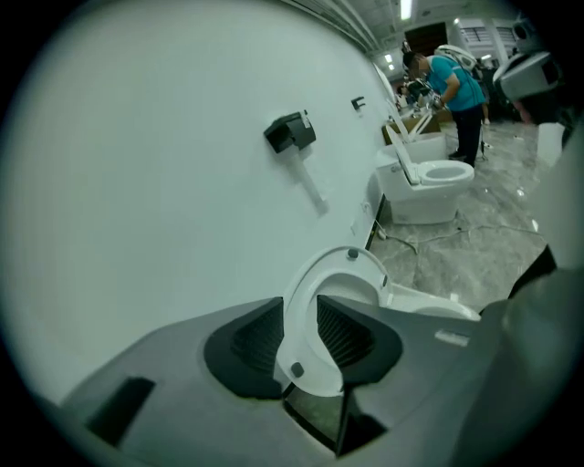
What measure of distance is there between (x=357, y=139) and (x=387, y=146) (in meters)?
0.27

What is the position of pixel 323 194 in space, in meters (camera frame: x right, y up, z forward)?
(0.130, 0.173, 0.608)

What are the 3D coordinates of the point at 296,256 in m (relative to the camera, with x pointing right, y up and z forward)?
(0.005, -0.106, 0.596)

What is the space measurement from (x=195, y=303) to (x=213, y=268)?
0.13 meters

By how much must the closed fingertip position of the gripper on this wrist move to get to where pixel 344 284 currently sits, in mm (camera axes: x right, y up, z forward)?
(110, -69, 196)

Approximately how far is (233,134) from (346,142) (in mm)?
798

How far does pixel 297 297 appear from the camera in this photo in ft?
0.72

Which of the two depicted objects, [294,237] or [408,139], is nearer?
[294,237]

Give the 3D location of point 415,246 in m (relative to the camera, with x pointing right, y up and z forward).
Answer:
(0.927, -0.108, 0.858)

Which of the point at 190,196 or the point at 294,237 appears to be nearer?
the point at 190,196

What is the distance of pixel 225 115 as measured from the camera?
1.182ft

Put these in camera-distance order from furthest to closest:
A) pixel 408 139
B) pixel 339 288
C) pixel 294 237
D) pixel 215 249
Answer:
pixel 408 139, pixel 294 237, pixel 215 249, pixel 339 288

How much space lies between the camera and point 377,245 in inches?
42.91

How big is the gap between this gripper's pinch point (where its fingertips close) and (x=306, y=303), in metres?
0.13

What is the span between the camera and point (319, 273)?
255 millimetres

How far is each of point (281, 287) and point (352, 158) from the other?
0.98m

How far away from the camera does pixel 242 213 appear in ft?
1.43

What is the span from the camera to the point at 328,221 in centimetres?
72.8

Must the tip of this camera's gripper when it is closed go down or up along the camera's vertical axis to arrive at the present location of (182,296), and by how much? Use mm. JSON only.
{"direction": "down", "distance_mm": 136}

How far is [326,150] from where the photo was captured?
704mm

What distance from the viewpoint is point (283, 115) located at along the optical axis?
50.7 centimetres

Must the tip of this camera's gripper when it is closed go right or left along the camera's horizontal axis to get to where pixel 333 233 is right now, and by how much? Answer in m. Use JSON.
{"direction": "right", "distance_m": 0.211}

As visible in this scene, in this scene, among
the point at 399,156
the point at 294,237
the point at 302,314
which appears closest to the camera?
the point at 302,314

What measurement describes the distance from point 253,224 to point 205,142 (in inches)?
12.24

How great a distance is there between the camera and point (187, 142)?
303 millimetres

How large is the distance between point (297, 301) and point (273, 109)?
27.59 inches

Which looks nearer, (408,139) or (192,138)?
(192,138)
